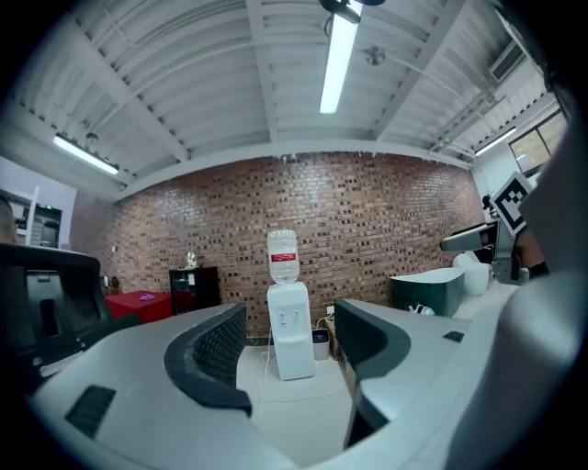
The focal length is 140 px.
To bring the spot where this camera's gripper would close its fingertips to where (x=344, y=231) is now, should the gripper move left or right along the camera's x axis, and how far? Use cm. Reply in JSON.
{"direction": "right", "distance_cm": 63.3}

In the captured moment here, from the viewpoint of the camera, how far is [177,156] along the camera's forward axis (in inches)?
64.63

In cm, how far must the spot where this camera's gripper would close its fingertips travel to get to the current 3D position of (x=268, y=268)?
156.6

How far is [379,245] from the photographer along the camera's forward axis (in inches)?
65.00

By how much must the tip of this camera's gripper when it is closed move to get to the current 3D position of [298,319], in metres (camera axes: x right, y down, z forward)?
(0.027, 0.626, 0.869)

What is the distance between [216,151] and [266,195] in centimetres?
125.0

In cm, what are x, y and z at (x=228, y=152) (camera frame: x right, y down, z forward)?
(-98.7, -121.8, 181.4)

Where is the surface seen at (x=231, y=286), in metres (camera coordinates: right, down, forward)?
(-0.758, 0.663, 1.563)

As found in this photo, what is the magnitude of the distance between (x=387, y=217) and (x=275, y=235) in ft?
5.201

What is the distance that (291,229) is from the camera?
5.476ft

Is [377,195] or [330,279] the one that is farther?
[377,195]

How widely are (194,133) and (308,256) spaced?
95.36 inches

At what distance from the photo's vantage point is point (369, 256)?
1631 mm

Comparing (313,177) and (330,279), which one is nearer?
(330,279)

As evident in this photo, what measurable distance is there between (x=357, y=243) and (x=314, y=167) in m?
1.168

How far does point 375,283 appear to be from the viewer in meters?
1.583

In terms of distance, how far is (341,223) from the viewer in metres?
1.684

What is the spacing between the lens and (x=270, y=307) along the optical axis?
958mm

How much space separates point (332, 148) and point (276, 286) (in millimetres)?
1996

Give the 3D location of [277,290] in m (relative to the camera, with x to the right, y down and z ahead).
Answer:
(-0.125, 0.434, 0.996)

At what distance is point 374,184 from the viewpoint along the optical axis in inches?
69.72

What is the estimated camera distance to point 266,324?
4.931 ft

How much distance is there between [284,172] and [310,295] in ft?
5.283

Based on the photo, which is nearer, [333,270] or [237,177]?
[333,270]

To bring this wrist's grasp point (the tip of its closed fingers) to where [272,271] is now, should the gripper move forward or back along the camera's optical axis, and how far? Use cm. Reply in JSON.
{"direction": "forward", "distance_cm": 97.6}
